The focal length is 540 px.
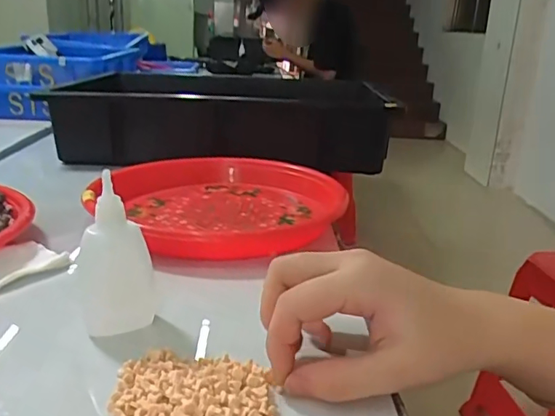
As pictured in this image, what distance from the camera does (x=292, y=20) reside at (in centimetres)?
260.0

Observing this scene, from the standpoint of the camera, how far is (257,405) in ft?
0.81

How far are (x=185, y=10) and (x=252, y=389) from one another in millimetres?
1521

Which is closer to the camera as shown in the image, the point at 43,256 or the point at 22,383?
the point at 22,383

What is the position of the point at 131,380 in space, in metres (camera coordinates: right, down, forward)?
(-0.073, 0.086, 0.270)

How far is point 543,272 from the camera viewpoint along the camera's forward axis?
123.1cm

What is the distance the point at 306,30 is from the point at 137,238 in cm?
239.6

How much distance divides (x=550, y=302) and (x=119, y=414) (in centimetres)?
117.8

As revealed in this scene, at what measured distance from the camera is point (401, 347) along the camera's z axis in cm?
25.4

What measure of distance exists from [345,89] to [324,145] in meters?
0.26

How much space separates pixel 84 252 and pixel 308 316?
13.3cm

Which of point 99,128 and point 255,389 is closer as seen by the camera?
point 255,389

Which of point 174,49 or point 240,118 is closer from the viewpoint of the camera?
point 240,118

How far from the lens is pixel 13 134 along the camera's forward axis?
33.56 inches

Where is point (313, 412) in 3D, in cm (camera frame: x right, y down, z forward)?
(1.7, 9.8, 25.8)

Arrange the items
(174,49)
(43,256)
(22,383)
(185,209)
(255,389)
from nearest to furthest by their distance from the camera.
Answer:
(255,389), (22,383), (43,256), (185,209), (174,49)

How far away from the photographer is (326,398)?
0.26 meters

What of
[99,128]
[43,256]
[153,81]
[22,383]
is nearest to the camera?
[22,383]

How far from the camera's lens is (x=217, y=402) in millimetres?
242

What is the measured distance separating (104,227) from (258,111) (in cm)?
36.0

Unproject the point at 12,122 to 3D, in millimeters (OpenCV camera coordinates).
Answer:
(-427, -137, 865)

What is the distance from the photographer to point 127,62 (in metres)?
1.00

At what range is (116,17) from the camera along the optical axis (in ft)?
5.03
